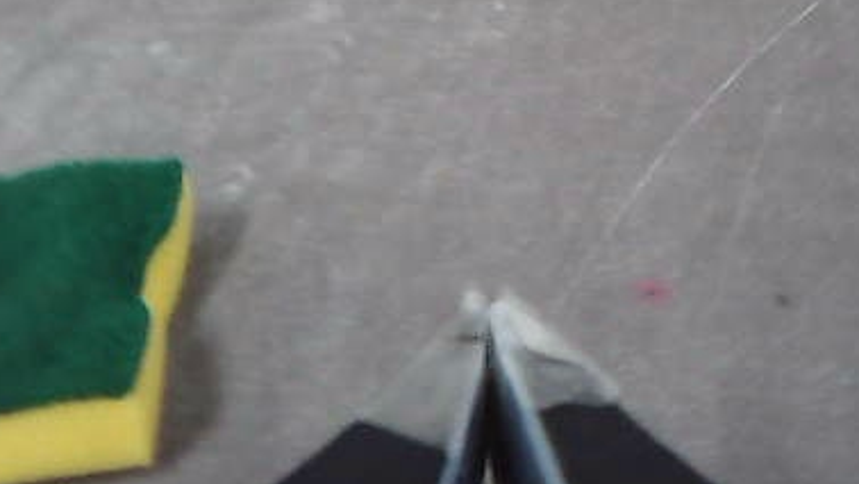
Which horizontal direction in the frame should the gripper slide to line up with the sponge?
left
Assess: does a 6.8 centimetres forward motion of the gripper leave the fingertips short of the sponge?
yes
